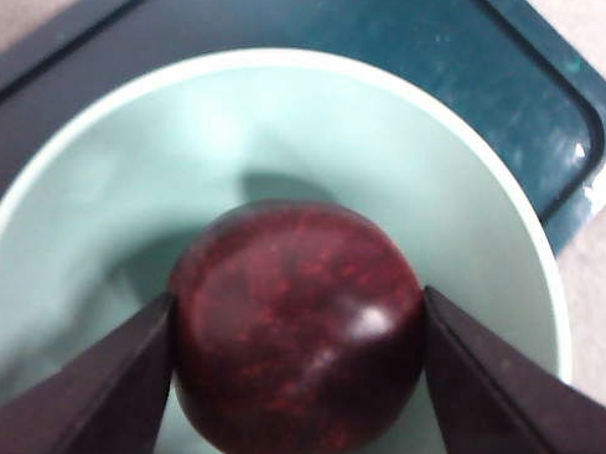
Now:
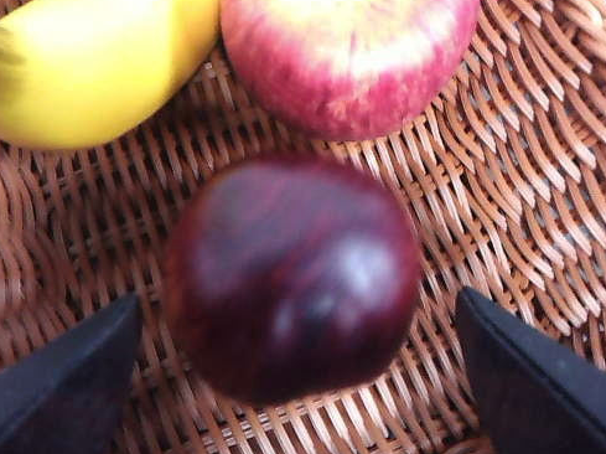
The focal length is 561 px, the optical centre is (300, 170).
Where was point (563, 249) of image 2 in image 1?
out of view
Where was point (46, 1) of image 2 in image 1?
out of view
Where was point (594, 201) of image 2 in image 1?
out of view
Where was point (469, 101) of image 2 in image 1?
out of view
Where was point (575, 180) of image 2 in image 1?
out of view
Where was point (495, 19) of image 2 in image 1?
out of view
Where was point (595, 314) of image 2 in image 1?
out of view
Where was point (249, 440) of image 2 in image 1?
out of view
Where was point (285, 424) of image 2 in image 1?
out of view
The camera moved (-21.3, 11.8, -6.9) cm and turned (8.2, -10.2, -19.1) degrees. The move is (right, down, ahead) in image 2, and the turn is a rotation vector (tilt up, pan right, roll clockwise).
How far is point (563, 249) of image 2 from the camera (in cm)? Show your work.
Same point in image 1: out of view, so can't triangulate
Estimated depth: about 16.5 cm
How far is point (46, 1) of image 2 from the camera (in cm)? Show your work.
Same point in image 1: out of view, so can't triangulate
Estimated depth: about 13.2 cm
